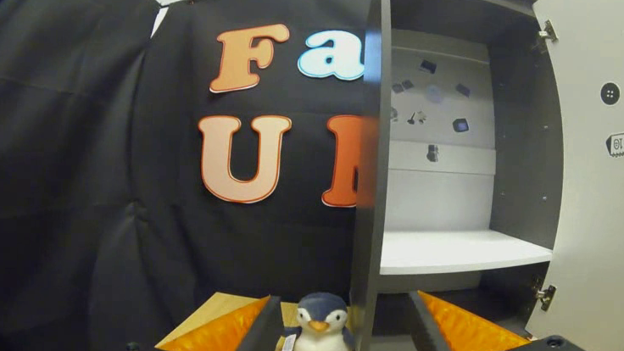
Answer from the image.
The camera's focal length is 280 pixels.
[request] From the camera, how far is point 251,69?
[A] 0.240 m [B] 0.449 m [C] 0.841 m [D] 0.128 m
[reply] [C]
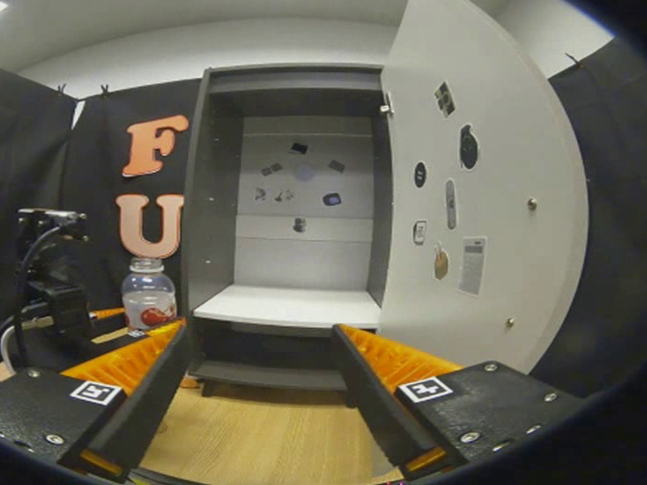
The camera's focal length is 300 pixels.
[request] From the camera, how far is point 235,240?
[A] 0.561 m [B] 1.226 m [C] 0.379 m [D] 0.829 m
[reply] [D]
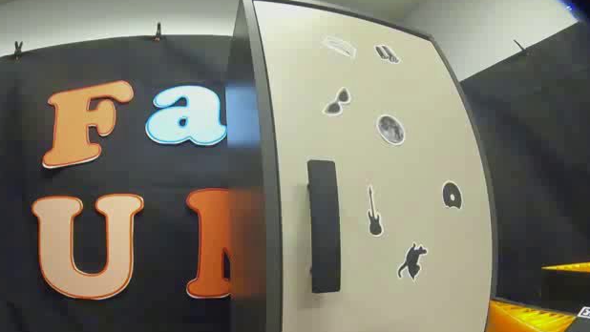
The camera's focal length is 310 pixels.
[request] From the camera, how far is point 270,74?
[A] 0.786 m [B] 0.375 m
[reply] [B]
